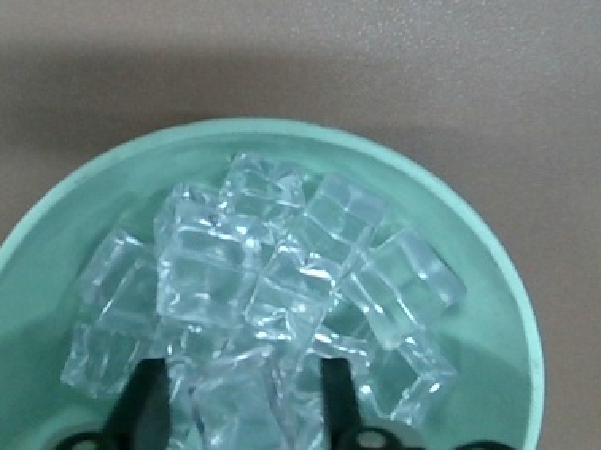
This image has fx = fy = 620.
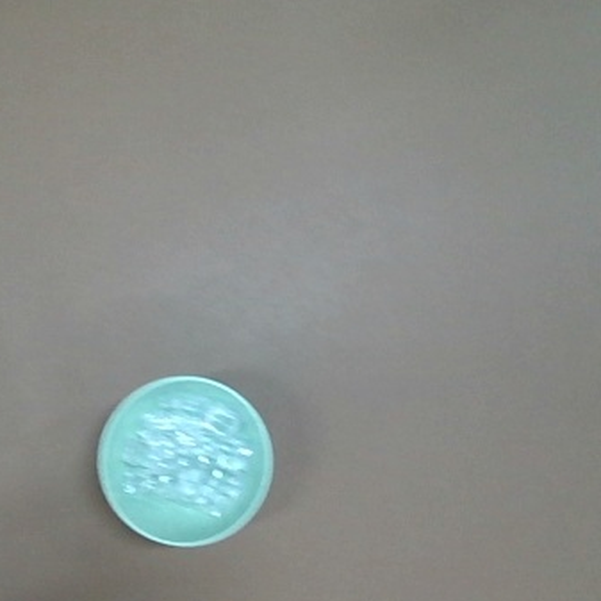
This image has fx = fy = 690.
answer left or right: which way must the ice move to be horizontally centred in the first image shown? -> left
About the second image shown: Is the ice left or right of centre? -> left
